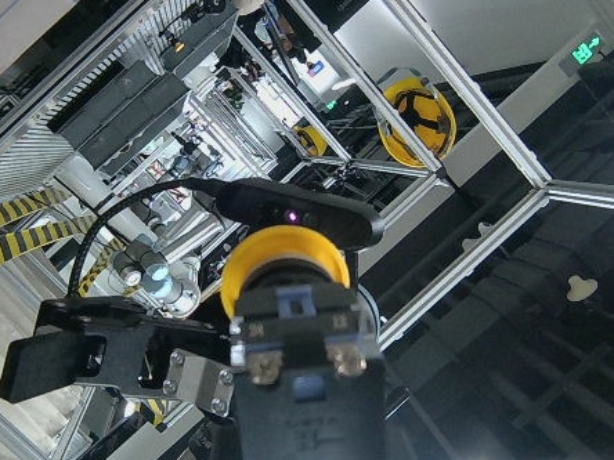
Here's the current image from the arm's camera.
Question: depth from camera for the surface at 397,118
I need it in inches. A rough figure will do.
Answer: About 73 in from the camera.

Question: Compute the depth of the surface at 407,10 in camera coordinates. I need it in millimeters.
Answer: 1284 mm from the camera.

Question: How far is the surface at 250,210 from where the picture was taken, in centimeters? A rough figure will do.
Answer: It's roughly 34 cm from the lens.

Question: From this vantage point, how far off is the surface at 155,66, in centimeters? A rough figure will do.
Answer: The depth is 222 cm.

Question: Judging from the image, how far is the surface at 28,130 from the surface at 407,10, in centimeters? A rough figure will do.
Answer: About 115 cm.

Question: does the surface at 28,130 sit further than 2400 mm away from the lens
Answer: no

